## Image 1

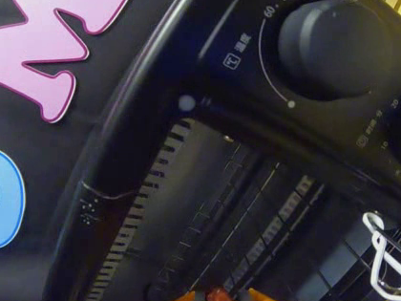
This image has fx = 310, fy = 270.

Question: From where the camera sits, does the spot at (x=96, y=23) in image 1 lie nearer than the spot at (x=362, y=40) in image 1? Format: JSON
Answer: {"answer": false}

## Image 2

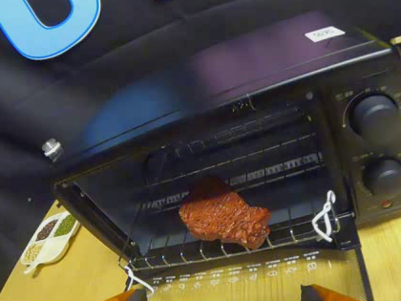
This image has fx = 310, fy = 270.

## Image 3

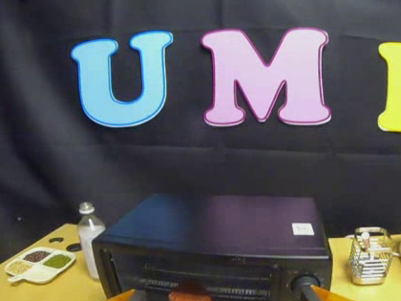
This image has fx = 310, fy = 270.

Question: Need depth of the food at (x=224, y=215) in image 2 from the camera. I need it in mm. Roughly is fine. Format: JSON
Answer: {"answer_mm": 264}

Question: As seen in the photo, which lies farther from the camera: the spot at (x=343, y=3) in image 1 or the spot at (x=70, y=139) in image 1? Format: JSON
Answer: {"answer": "spot at (x=70, y=139) in image 1"}

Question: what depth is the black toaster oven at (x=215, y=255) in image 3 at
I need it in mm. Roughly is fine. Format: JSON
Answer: {"answer_mm": 351}

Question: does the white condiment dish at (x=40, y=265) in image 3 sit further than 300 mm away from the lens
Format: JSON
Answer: {"answer": true}

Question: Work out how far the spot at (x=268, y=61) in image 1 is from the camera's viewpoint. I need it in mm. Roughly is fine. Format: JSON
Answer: {"answer_mm": 94}

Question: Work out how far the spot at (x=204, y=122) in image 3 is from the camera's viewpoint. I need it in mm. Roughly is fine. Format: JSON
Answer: {"answer_mm": 860}

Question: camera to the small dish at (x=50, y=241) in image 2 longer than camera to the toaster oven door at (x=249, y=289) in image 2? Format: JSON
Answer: {"answer": true}

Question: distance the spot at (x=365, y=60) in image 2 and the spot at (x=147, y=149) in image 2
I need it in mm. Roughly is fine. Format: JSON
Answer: {"answer_mm": 167}

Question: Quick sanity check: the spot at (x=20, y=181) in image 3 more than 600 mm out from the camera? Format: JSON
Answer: {"answer": true}

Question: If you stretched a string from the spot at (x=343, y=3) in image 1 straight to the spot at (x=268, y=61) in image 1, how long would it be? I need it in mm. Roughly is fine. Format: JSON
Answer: {"answer_mm": 34}

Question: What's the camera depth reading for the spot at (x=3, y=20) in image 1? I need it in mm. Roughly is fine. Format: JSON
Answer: {"answer_mm": 512}

